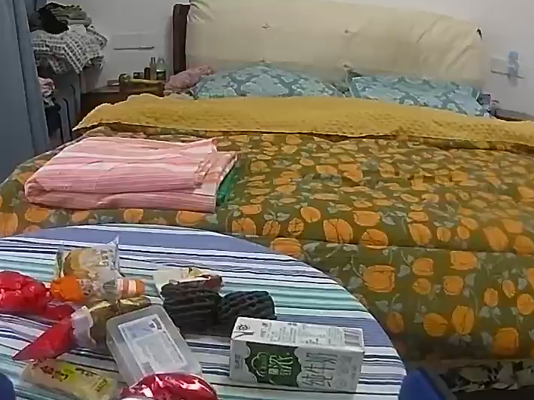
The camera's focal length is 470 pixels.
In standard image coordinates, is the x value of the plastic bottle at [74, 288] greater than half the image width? no
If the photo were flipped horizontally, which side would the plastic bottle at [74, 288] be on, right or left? right
